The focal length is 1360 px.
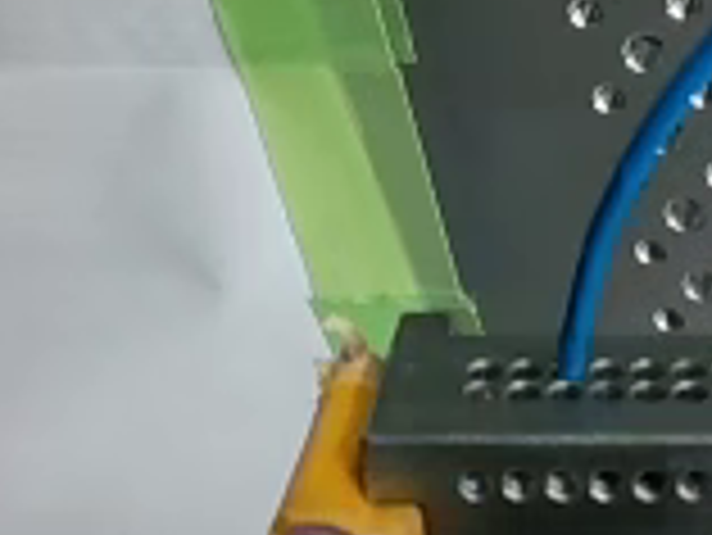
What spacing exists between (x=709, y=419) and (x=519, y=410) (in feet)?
0.062

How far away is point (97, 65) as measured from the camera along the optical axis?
0.331 m

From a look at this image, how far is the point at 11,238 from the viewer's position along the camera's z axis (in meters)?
0.390

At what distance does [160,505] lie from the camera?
17.69 inches

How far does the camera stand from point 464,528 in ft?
0.452

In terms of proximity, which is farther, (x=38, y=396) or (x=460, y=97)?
(x=38, y=396)

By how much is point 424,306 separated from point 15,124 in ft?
0.366

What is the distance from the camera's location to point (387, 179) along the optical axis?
315 millimetres

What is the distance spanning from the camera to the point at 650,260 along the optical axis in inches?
11.91

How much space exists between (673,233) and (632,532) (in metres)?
0.169

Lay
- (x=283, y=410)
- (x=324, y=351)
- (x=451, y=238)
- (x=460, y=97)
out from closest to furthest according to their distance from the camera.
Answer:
(x=460, y=97) → (x=451, y=238) → (x=324, y=351) → (x=283, y=410)

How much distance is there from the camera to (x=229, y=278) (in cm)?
36.2

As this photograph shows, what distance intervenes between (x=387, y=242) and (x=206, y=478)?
0.133 metres

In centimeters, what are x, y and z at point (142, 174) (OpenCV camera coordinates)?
(-5.2, -2.3, 34.9)

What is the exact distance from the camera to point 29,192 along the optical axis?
0.374m

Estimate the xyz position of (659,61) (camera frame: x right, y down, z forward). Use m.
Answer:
(0.060, -0.041, 0.267)

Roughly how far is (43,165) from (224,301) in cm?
5.7

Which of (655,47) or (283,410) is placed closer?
(655,47)

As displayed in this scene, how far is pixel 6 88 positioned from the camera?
35.1cm

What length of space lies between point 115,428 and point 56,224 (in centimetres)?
7.9

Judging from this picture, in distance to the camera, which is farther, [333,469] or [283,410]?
[283,410]

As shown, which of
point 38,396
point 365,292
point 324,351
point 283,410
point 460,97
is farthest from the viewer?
point 38,396

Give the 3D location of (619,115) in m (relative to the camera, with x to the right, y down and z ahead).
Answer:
(0.054, -0.032, 0.279)
